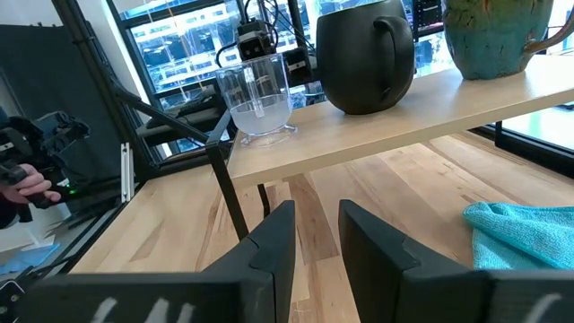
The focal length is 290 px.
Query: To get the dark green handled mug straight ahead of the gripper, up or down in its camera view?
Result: up
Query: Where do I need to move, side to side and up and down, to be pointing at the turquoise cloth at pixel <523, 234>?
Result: right 206 mm; down 103 mm
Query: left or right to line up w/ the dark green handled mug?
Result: right
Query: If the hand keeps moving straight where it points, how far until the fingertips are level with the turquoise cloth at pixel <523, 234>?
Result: 134 mm
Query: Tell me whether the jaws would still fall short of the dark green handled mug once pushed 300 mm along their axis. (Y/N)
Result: N
